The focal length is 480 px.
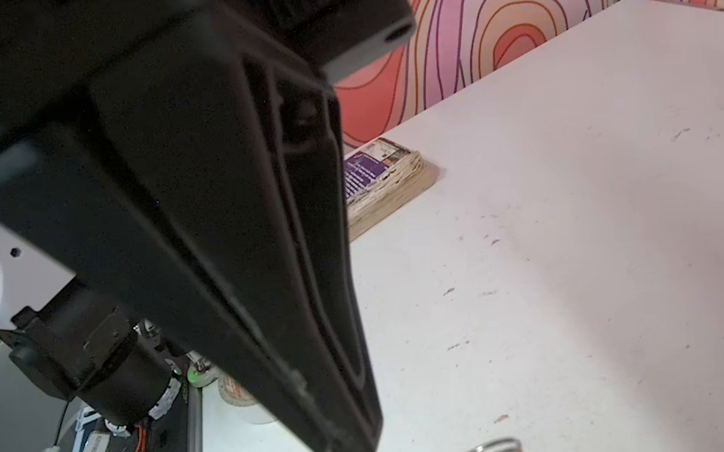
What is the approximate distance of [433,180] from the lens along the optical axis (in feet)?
1.78

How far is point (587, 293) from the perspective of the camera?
1.147ft

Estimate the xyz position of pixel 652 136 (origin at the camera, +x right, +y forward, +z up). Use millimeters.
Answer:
(289, 452, 83)

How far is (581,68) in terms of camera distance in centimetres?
60.4

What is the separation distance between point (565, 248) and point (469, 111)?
295mm

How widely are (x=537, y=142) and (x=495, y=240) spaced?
15.2 cm

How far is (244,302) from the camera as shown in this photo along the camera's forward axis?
0.287ft

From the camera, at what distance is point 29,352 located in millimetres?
362

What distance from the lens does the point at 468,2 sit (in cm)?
68.0

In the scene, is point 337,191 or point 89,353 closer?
point 337,191

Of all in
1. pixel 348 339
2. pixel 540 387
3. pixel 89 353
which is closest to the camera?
pixel 348 339

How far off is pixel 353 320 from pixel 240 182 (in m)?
0.04

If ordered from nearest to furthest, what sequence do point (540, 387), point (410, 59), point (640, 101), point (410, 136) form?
1. point (540, 387)
2. point (640, 101)
3. point (410, 136)
4. point (410, 59)

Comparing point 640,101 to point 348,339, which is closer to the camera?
point 348,339

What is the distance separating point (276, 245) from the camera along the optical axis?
84 millimetres

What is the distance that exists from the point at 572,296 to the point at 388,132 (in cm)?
39.5

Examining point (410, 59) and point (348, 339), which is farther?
point (410, 59)

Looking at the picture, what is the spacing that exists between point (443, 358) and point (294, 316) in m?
0.29

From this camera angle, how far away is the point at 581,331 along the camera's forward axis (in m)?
0.33

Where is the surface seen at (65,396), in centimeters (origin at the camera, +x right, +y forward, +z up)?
(-22.2, 38.3, -12.1)

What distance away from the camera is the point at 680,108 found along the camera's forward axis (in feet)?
1.52

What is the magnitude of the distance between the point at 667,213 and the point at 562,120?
193 mm

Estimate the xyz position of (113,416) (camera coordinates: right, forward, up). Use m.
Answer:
(-0.202, 0.415, -0.148)
